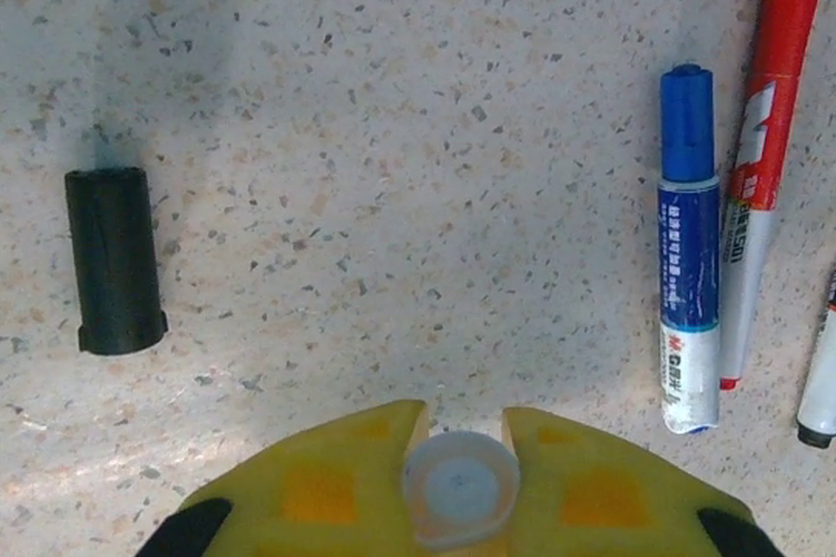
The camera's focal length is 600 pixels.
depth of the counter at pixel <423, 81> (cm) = 15.3
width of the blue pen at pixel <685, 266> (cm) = 1.8
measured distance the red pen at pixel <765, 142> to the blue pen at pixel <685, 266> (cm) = 5.0
